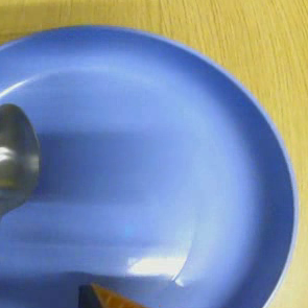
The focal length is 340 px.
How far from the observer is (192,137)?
0.179 metres

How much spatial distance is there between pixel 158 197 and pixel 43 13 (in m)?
0.153

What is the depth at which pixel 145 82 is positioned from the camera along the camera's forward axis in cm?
18.4

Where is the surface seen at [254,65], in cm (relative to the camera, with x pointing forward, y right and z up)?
(20.6, 6.8, 6.2)

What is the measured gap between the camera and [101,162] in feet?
0.557

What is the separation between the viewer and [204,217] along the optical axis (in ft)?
0.552

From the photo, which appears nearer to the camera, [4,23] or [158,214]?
[158,214]

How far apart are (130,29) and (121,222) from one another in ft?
0.365

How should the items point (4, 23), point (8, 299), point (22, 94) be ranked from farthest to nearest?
point (4, 23) > point (22, 94) > point (8, 299)

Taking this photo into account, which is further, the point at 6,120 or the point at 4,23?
the point at 4,23

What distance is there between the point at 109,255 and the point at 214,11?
0.187 m

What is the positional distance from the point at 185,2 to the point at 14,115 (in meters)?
0.149

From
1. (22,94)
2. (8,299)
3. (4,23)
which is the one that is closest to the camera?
(8,299)

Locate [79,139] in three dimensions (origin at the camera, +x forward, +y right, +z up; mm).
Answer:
(172, -38, 9)

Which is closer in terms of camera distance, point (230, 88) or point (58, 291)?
point (58, 291)

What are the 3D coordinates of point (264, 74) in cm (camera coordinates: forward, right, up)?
(20.4, 7.4, 5.5)

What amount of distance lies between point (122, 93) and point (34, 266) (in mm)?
112

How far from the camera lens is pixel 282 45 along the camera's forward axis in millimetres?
215

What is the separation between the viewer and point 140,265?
0.519ft

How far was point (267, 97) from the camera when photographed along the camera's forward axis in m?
0.199

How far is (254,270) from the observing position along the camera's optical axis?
15.9 centimetres

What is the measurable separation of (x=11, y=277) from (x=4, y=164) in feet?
0.213

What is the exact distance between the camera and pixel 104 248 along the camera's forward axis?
0.158 meters
